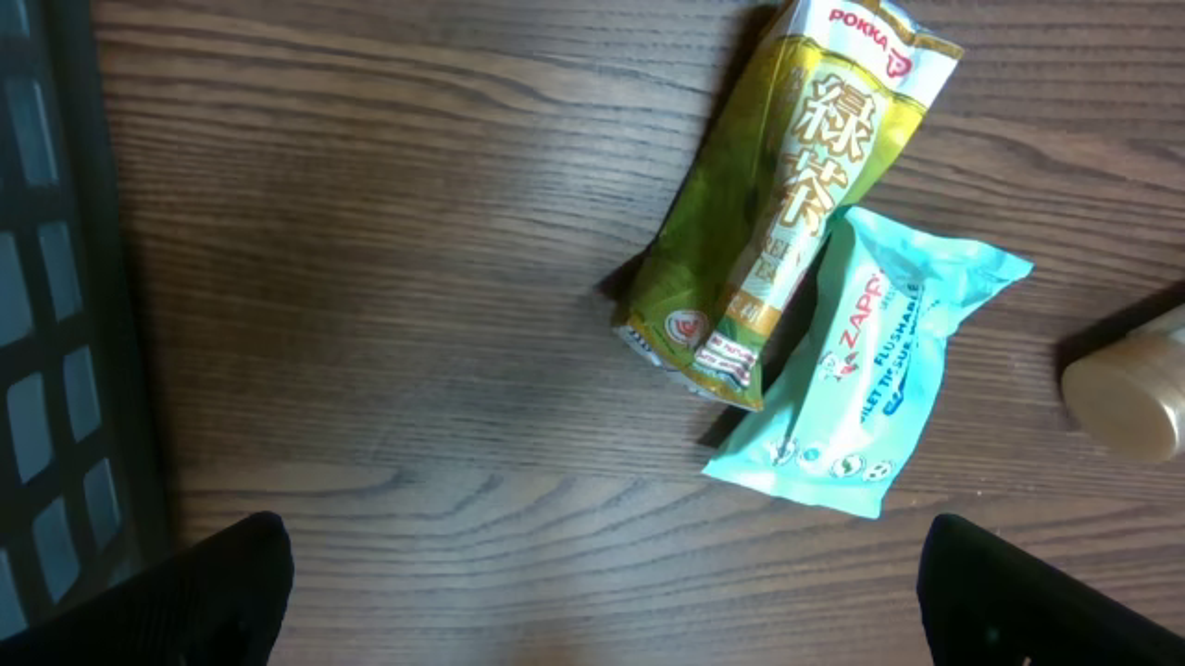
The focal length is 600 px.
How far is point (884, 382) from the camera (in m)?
0.221
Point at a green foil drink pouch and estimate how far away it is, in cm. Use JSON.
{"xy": [845, 74], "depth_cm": 17.2}
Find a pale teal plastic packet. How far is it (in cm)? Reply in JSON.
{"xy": [817, 452], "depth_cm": 23.2}
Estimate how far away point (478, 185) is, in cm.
21.9
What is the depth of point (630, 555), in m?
0.272
